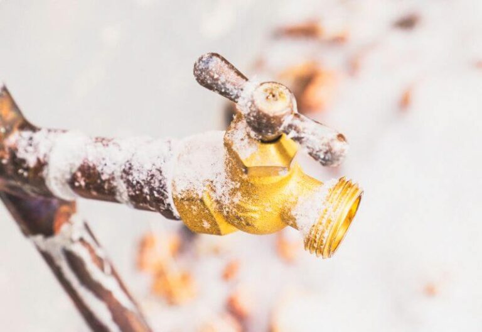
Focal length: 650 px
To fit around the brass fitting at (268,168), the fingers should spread 2.3 in.
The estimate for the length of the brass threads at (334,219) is 1.1 in.
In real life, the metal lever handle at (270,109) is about 2.1 in long.
